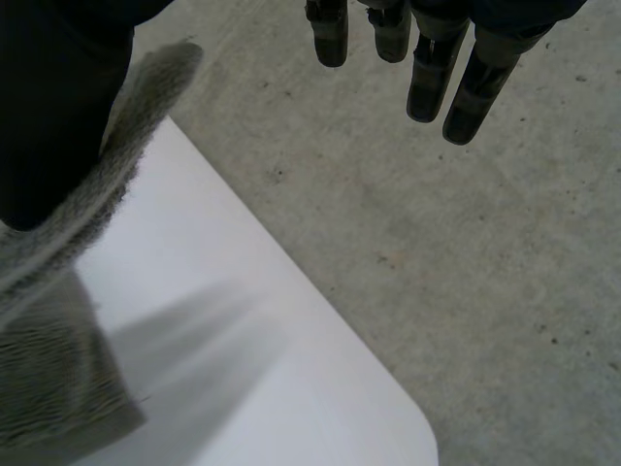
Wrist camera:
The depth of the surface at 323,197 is 22.7 inches.
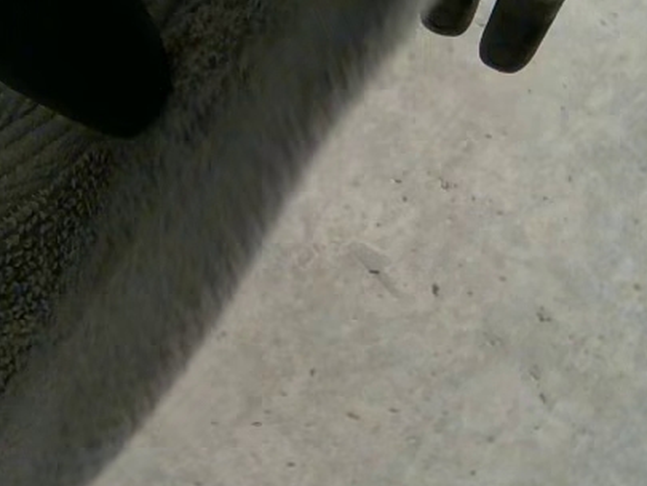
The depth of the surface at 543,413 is 25.6 inches.
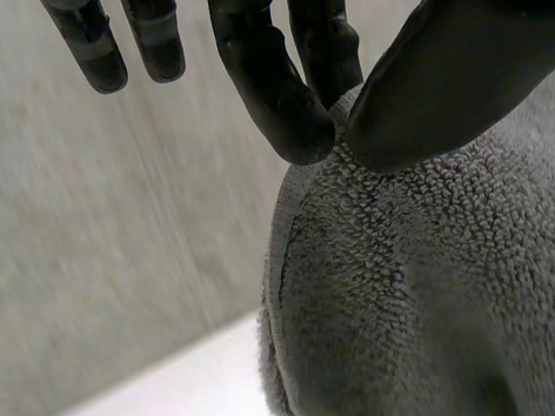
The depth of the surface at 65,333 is 25.4 inches.
